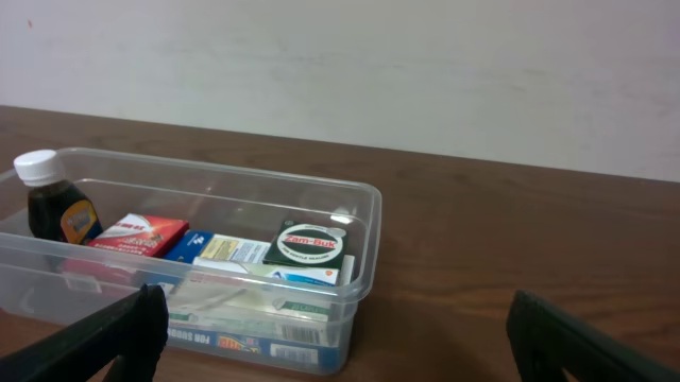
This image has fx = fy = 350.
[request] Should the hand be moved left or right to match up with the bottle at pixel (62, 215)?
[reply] The bottle at pixel (62, 215)? left.
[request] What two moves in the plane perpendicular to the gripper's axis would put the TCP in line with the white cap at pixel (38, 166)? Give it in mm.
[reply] Move 249mm to the left and 29mm down.
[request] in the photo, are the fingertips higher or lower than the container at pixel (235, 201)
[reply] In the photo, the fingertips appear lower than the container at pixel (235, 201).
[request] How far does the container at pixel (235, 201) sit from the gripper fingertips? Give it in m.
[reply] 0.27m in a straight line.
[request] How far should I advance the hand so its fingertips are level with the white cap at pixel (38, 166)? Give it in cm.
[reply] Looks like 19cm.
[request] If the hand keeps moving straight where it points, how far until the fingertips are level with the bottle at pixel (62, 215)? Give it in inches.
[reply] About 8in.
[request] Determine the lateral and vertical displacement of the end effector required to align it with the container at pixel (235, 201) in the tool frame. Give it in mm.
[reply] Go 102mm to the left and 81mm down.
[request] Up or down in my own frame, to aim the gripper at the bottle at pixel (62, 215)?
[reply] It's down.
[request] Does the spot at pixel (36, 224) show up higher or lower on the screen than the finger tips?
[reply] The spot at pixel (36, 224) is higher in the image.
